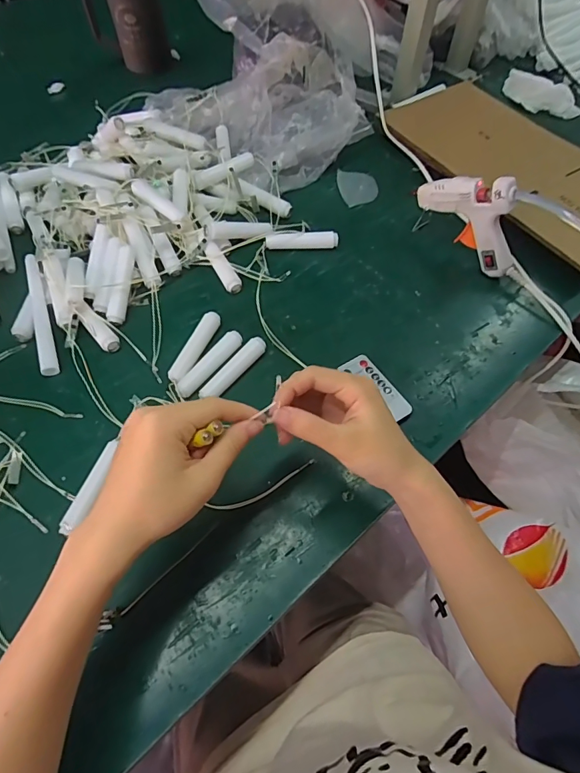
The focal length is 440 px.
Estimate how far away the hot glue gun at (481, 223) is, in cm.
51.3
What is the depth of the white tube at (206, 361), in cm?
45.1
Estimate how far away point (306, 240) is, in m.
0.542
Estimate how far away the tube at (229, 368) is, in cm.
45.0
